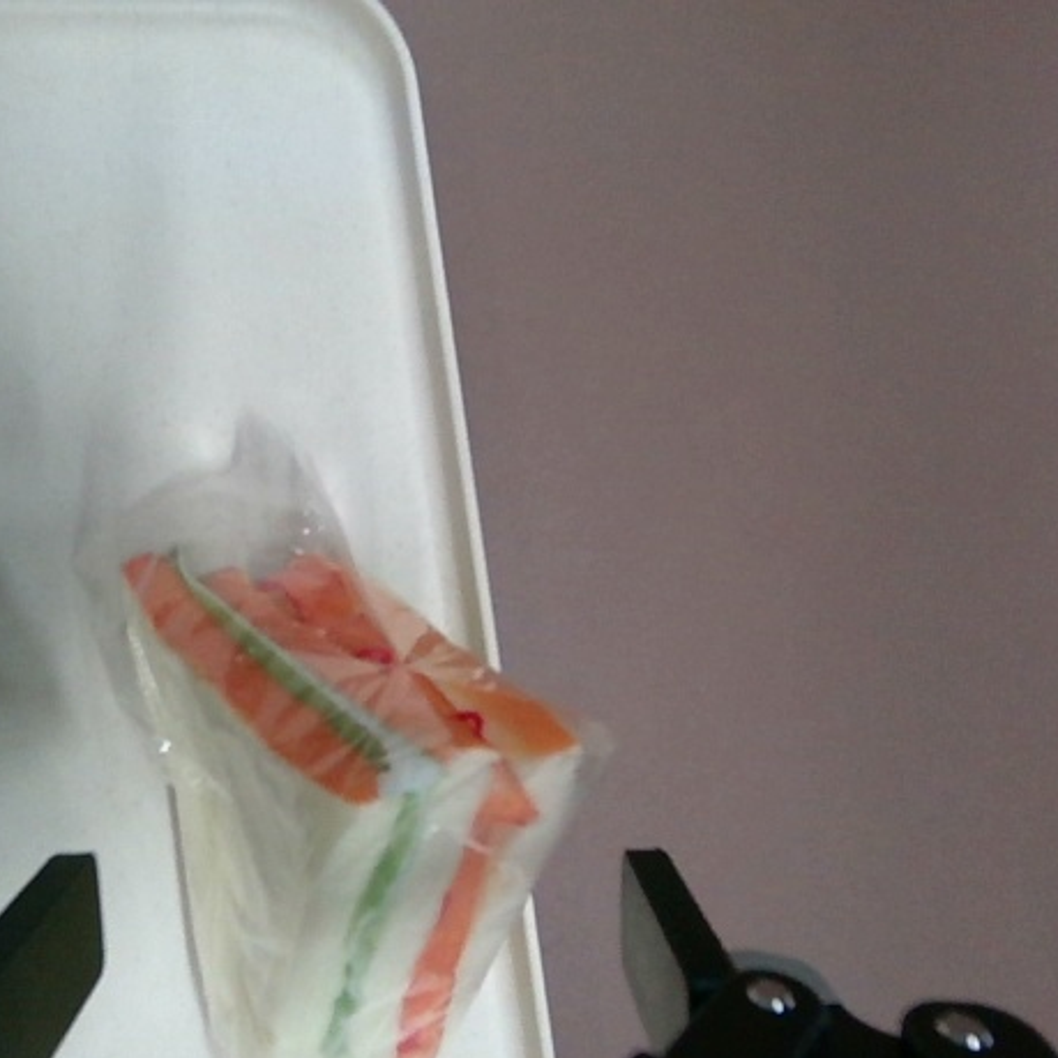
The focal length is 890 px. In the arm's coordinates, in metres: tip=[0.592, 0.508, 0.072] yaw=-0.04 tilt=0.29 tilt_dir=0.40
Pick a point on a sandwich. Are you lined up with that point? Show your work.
Sandwich: at (337, 784)
Going straight down, the gripper lands at: (369, 859)
Gap right in the picture ≈ -0.009 m
Gap up in the picture ≈ 0.020 m
Picture right, in the arm's axes = (cos(yaw), sin(yaw)) = (cos(-0.04), sin(-0.04)) = (0.999, -0.040)
Picture up, in the arm's axes = (-sin(yaw), cos(yaw)) = (0.040, 0.999)
Move = gap right · picture right + gap up · picture up = -0.009 · (0.999, -0.040) + 0.020 · (0.040, 0.999) = (-0.008, 0.020) m
Goal = tip + move = (0.592, 0.508) + (-0.008, 0.020) = (0.584, 0.528) m
Distance to move = √((-0.008)² + 0.020²) = 0.022 m
Lined up (within 0.02 m)? 0.022 ≥ 0.02, so no
